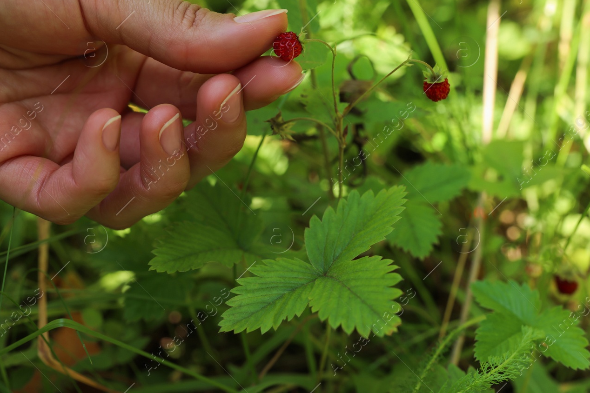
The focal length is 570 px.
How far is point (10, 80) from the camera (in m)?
0.226
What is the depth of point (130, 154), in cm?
23.8
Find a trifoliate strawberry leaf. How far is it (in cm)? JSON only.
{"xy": [328, 272], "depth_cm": 18.4}
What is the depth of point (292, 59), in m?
0.198
